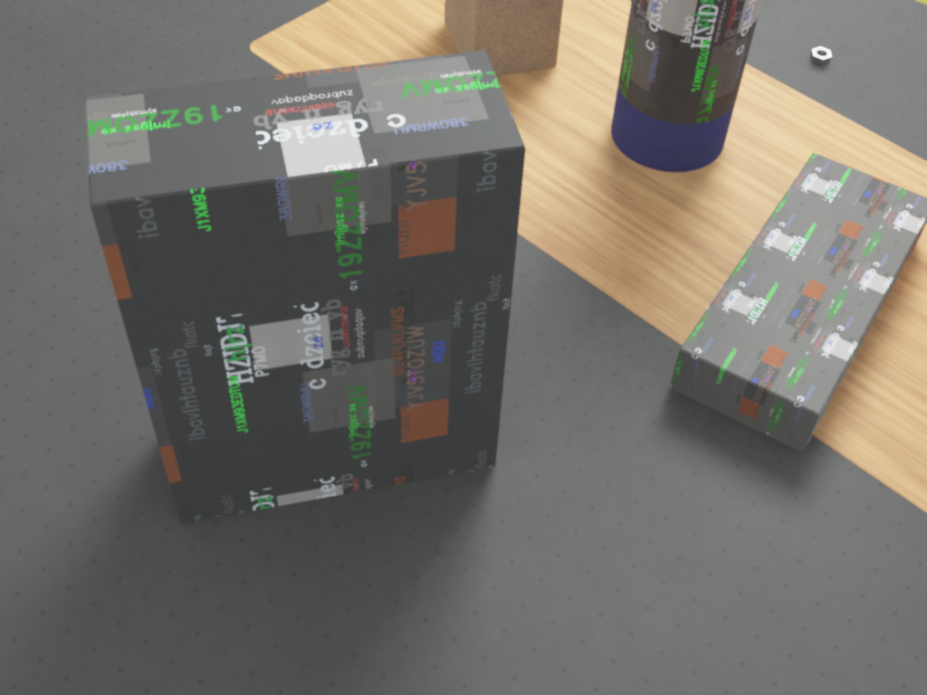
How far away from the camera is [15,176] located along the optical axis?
2.437 feet

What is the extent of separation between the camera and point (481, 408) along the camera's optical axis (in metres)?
0.570

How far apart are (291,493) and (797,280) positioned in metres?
0.302

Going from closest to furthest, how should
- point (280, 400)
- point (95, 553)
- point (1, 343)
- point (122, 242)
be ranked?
point (122, 242) → point (280, 400) → point (95, 553) → point (1, 343)

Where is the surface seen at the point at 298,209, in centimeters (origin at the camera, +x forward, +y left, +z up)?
(44.5, 6.2, 5.2)

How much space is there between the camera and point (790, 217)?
27.22 inches

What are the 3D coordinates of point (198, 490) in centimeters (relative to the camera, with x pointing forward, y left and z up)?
(56.7, 12.7, -6.9)

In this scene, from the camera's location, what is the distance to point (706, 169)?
76.8 cm

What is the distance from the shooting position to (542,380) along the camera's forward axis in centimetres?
65.1

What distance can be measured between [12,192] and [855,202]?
1.686 feet

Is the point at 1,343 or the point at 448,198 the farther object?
the point at 1,343

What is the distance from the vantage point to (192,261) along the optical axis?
0.452 meters

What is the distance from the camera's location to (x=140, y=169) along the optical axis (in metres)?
0.432

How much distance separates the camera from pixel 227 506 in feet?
1.912

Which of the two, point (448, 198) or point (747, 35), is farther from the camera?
point (747, 35)

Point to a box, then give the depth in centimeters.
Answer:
[801, 300], 64.9 centimeters

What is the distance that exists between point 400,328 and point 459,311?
0.026m

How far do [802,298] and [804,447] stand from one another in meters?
0.085
